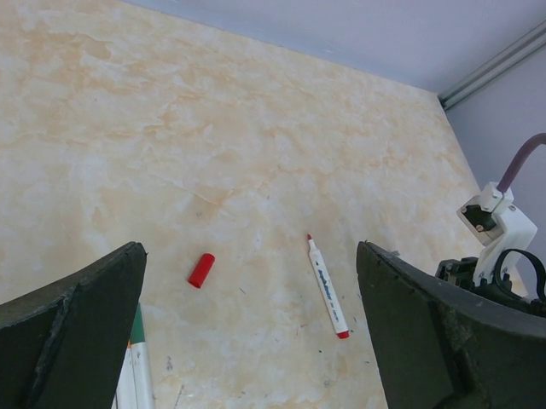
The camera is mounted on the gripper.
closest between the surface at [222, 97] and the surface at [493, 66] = The surface at [222, 97].
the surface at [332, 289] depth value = 0.386m.
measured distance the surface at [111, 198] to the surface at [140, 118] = 0.093m.
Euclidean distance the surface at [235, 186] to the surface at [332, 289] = 0.147m.
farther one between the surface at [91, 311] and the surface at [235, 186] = The surface at [235, 186].
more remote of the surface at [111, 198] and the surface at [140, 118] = The surface at [140, 118].
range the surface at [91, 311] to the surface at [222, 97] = 0.367m.
